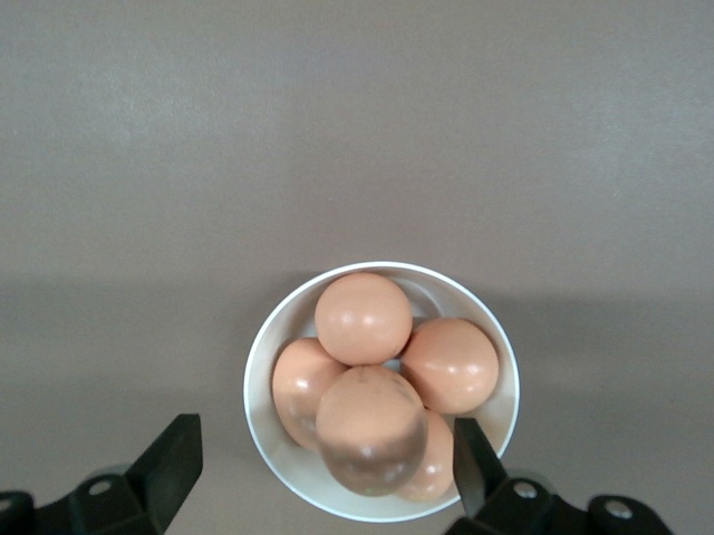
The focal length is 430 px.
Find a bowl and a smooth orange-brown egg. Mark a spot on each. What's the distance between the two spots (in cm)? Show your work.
Bowl: pixel (338, 502), depth: about 19.4 cm
Smooth orange-brown egg: pixel (450, 359), depth: about 17.8 cm
Difference across the image: about 8.3 cm
Depth difference = 19.4 - 17.8 = 1.6 cm
Distance = sqrt(difference across the image^2 + depth difference^2) = sqrt(8.3^2 + 1.6^2) = 8.5 cm
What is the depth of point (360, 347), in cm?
17.4
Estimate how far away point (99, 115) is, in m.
0.212
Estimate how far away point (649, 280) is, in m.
0.221
